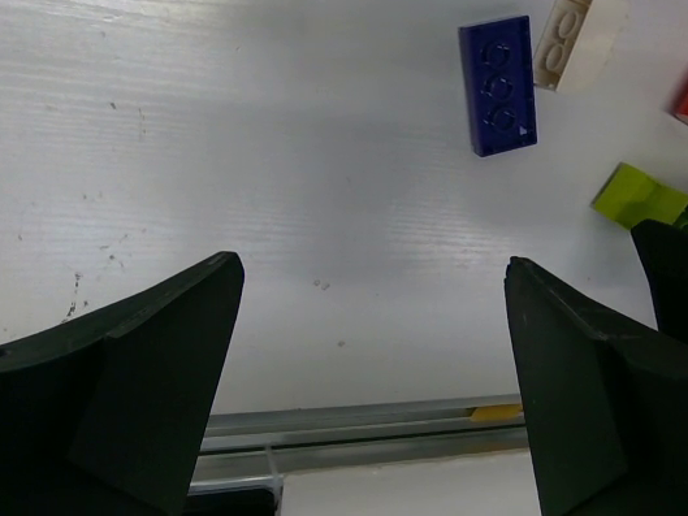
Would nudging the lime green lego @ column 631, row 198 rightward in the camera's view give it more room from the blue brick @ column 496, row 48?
yes

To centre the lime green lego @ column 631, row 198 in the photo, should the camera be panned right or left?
right

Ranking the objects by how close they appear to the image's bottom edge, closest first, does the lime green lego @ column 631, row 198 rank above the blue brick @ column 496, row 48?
yes

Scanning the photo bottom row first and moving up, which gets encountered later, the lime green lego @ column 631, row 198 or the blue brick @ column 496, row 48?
the blue brick

